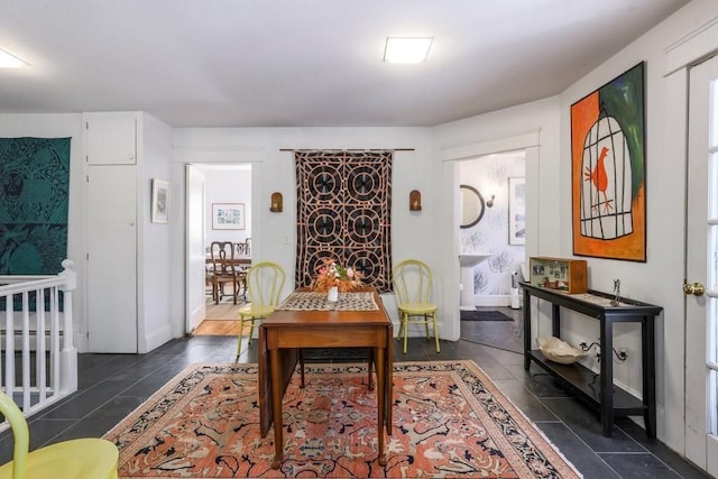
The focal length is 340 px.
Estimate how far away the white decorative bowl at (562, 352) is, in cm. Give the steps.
Edge pixels: (539, 340), (580, 360)
Real span ≈ 34.4 cm
Span in the image = √((580 − 539)² + (360 − 340)²) = 46 px
Distance = focal length × real span ÷ span in the image = 340 × 34.4 ÷ 46 = 254.3 cm
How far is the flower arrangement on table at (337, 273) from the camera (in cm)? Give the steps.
Edge pixels: (313, 283), (363, 283)
Real span ≈ 35.1 cm
Span in the image = 363 − 313 = 50 px
Distance = focal length × real span ÷ span in the image = 340 × 35.1 ÷ 50 = 238.7 cm
